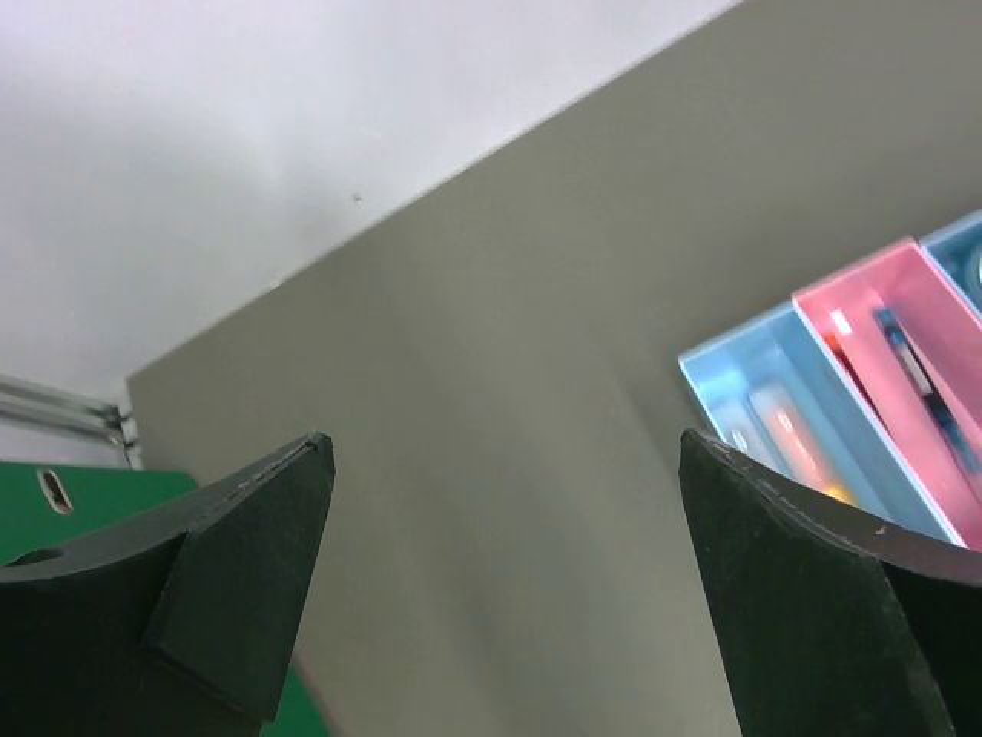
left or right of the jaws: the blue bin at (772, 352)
Measured against the claw, the blue bin at (772, 352) lies right.
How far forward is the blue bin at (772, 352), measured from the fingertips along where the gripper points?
The along-axis distance from the fingertips to the blue bin at (772, 352) works out to 192mm.
